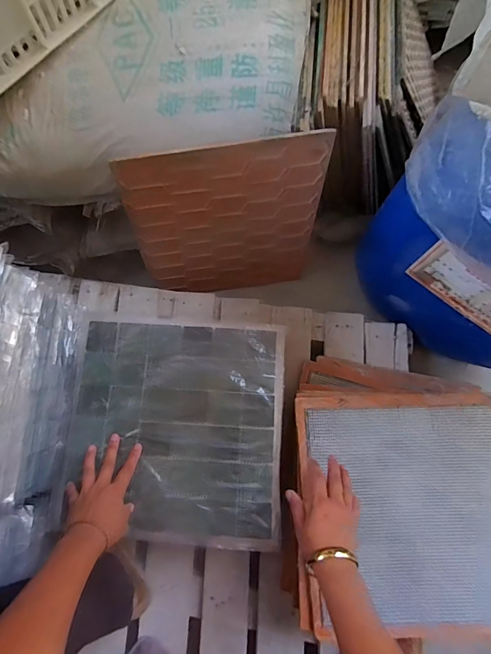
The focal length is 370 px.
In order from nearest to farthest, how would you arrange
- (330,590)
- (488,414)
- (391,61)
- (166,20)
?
1. (330,590)
2. (166,20)
3. (488,414)
4. (391,61)

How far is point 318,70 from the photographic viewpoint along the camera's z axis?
67.5cm

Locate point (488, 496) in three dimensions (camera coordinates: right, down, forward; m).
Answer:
(0.381, 0.268, 0.614)

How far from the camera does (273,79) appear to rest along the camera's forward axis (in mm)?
568

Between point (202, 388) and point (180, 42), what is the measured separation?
0.52 meters

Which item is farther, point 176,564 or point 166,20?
point 176,564

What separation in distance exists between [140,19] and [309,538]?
0.76m

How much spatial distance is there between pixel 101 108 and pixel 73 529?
584 mm

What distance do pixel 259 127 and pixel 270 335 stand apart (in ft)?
1.08

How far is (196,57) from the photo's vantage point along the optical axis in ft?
1.79

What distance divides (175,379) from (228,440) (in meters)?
0.13

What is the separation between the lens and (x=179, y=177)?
595 mm

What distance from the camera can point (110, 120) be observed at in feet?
1.83

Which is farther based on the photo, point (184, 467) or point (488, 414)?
point (488, 414)

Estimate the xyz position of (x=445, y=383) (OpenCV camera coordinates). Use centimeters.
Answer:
(40.6, 11.6, 79.3)

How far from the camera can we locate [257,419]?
594 mm

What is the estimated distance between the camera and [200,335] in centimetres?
62.8

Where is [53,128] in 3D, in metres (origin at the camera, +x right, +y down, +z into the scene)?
(-0.296, -0.305, 0.557)

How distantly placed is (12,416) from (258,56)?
0.64 m

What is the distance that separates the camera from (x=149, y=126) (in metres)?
0.56

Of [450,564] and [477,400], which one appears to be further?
[477,400]

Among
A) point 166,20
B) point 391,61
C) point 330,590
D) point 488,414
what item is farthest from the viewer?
point 391,61

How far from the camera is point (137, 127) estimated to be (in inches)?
22.21
